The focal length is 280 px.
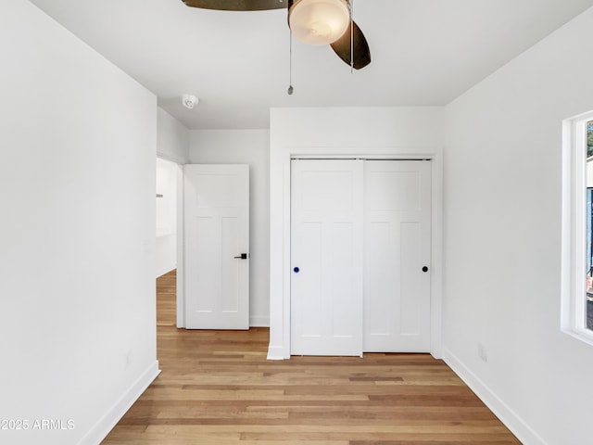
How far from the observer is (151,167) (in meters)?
2.43

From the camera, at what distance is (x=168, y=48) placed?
1764mm

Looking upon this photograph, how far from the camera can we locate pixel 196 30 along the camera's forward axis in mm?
1570

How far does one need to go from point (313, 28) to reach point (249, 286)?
10.1 ft

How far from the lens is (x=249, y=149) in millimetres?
3555

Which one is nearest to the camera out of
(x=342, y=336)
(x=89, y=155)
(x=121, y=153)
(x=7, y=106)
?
(x=7, y=106)

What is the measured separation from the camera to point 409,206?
113 inches

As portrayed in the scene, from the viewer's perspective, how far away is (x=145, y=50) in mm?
1784

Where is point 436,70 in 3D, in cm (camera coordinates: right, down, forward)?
(102, -110, 204)

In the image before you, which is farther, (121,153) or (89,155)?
(121,153)

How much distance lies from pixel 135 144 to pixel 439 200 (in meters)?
2.77

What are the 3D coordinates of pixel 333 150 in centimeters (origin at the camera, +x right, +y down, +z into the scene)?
(36, -71, 278)

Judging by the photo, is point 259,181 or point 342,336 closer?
point 342,336

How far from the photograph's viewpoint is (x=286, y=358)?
9.15 feet

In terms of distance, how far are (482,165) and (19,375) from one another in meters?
3.12

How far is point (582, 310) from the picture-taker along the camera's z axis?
1.56 metres

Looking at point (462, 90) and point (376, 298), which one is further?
point (376, 298)

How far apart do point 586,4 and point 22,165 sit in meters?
2.80

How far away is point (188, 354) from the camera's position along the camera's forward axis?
288 cm

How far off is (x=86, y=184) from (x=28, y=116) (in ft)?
1.52

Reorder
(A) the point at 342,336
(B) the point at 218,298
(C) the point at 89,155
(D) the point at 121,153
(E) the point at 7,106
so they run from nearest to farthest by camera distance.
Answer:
(E) the point at 7,106 → (C) the point at 89,155 → (D) the point at 121,153 → (A) the point at 342,336 → (B) the point at 218,298

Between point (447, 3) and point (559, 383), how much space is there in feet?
6.87

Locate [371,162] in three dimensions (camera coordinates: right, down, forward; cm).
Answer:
(76, -61, 288)
